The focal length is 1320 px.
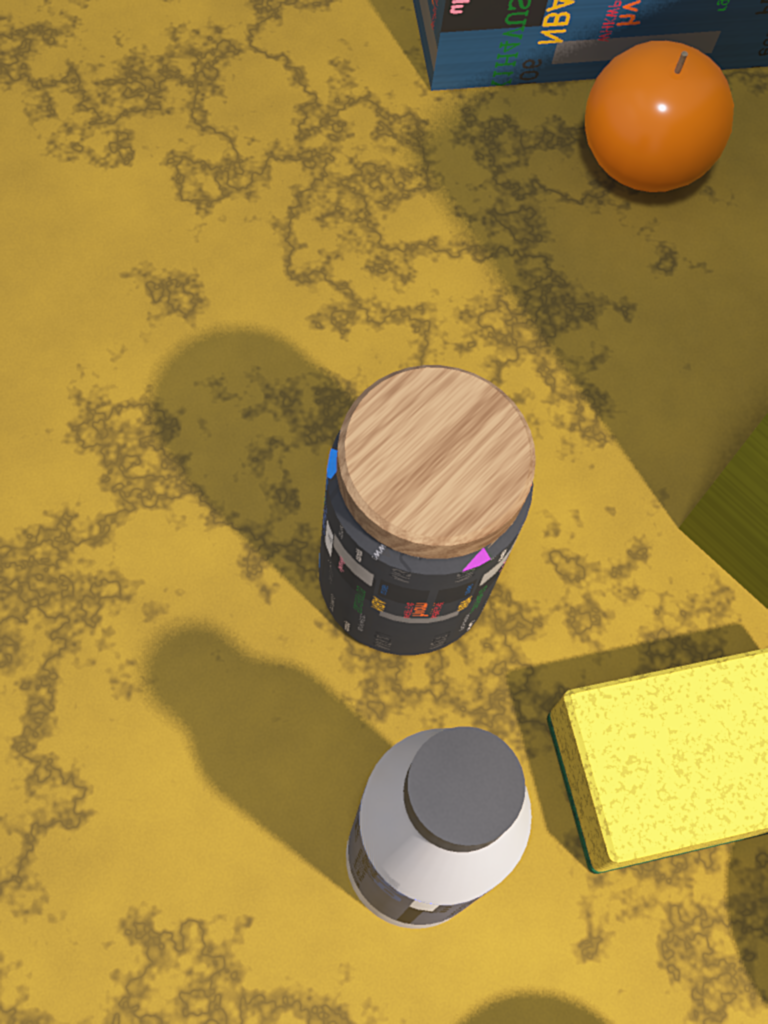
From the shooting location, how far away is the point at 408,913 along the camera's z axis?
40.8 cm

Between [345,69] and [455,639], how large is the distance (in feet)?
0.879

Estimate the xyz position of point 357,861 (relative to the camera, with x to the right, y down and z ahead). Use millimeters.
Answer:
(-8, 109, 409)

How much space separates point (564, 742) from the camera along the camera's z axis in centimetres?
46.0

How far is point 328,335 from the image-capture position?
1.750 ft

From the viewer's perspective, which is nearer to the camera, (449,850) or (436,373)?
(449,850)

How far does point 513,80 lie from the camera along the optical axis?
0.584m

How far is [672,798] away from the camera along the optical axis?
438 mm

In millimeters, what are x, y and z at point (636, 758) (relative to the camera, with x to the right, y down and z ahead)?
(85, 83, 442)

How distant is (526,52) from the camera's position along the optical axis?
56.9cm

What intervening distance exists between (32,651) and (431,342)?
0.198m

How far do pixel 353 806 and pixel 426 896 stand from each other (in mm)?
103

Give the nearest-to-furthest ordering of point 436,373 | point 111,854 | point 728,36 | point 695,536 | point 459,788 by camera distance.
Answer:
point 459,788
point 436,373
point 111,854
point 695,536
point 728,36

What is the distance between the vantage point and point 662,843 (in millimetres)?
432

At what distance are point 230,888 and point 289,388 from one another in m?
0.193

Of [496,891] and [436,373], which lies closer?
[436,373]

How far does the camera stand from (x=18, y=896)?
443 millimetres

